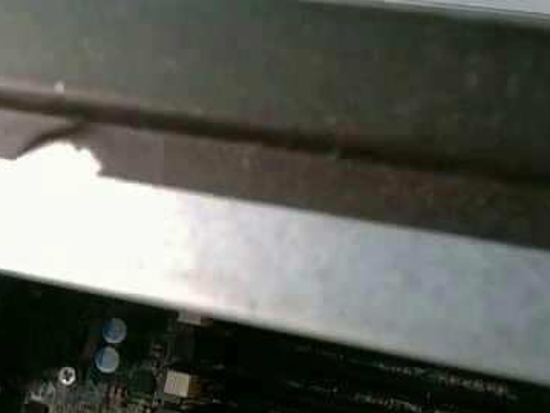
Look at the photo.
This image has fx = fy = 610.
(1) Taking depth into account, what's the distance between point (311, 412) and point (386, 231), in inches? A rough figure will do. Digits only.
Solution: 6
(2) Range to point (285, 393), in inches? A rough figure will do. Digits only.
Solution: 7
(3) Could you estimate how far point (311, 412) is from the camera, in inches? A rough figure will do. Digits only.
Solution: 7
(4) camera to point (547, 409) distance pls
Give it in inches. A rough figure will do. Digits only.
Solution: 6
